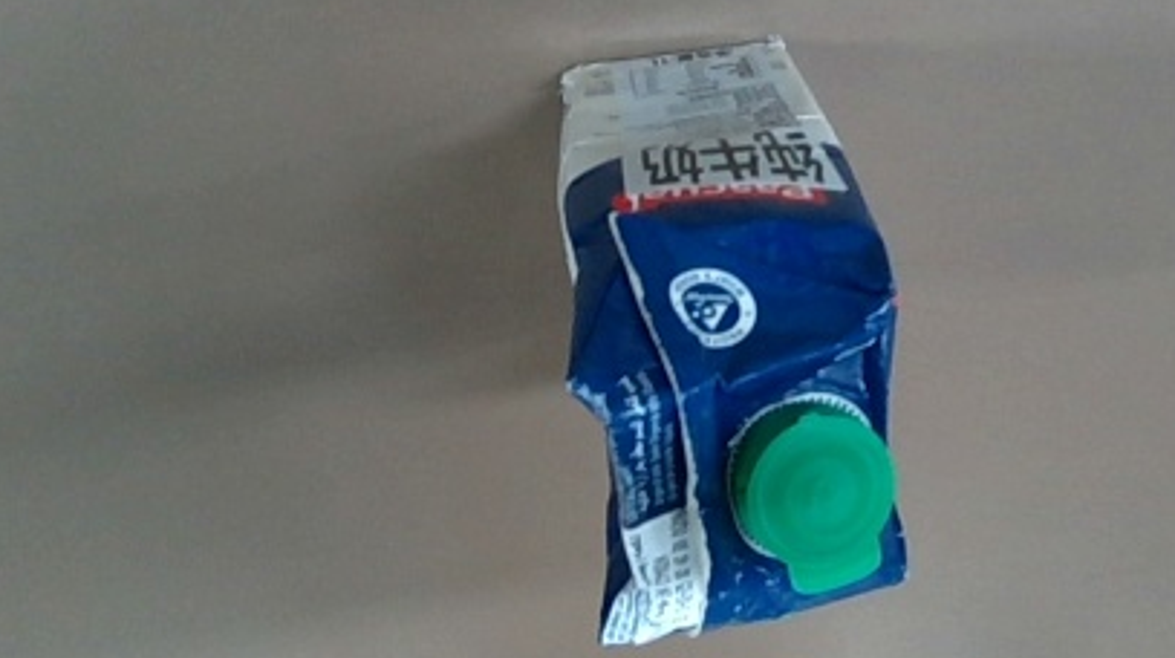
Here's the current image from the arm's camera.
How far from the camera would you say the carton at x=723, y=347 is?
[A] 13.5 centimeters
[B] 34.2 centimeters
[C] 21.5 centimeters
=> C
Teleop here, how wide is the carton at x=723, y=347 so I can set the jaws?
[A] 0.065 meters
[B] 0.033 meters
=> A
